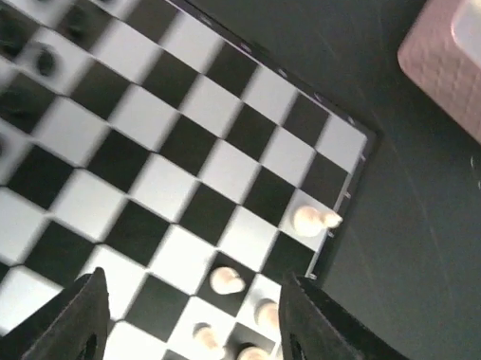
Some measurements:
Find the true width of the white pawn at pixel (x=226, y=281).
A) 0.7 in B) 0.3 in C) 0.2 in
Answer: A) 0.7 in
Can you estimate how far the board at pixel (x=152, y=154) is from the white pawn at pixel (x=226, y=281)?
A) 3.5 in B) 2.4 in C) 5.1 in D) 1.7 in
Answer: A) 3.5 in
